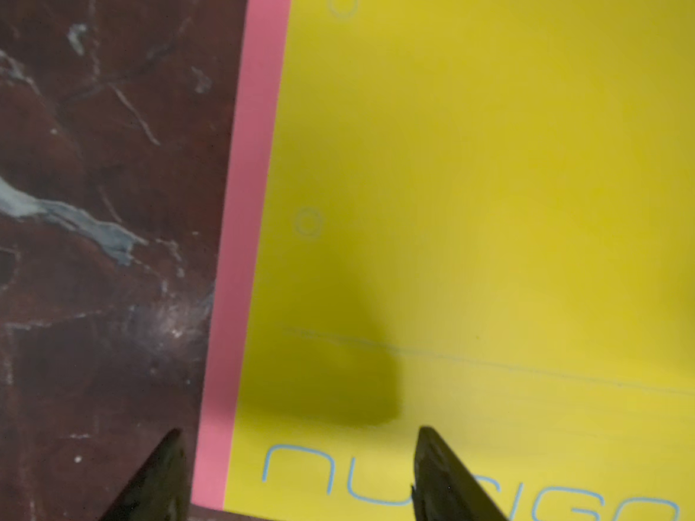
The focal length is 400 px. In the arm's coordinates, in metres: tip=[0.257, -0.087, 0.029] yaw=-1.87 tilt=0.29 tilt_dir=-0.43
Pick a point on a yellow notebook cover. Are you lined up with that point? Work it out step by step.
Yellow notebook cover: pixel (551, 119)
Where the gripper would land: (297, 401)
Error right in the image ≈ 0.062 m
Error up in the image ≈ 0.071 m
Image right, in the arm's axes = (cos(yaw), sin(yaw)) = (cos(-1.87), sin(-1.87)) = (-0.295, -0.956)
Image up, in the arm's axes = (-sin(yaw), cos(yaw)) = (0.956, -0.295)
Move = error right × image right + error up × image up = 0.062 × (-0.295, -0.956) + 0.071 × (0.956, -0.295) = (0.050, -0.080) m
Goal = tip + move = (0.257, -0.087) + (0.050, -0.080) = (0.307, -0.167) m
Length of the move = √(0.050² + (-0.080)²) = 0.094 m
Lined up (within 0.02 m)? 0.094 ≥ 0.02, so no
